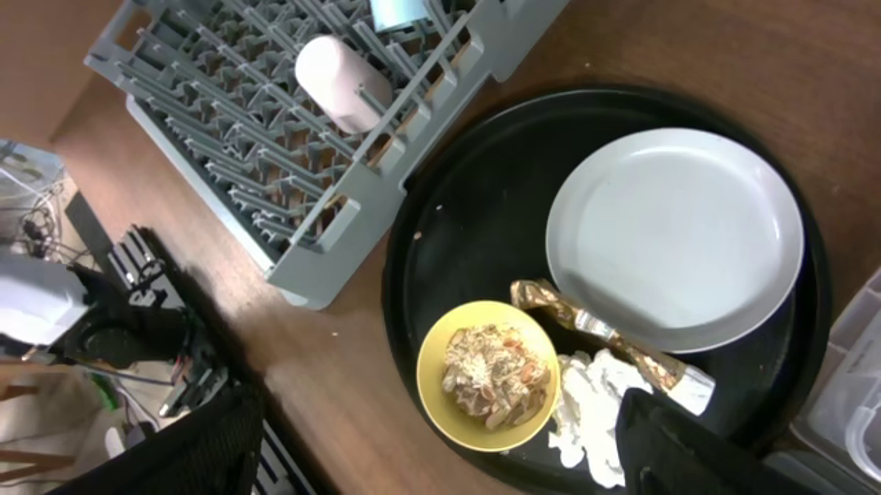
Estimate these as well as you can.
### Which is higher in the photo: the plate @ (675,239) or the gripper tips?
the plate @ (675,239)

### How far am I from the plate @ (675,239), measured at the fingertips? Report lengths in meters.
0.347 meters

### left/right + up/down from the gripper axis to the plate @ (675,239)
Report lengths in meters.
0.199 meters right / 0.079 meters down

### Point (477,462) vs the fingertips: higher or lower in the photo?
lower

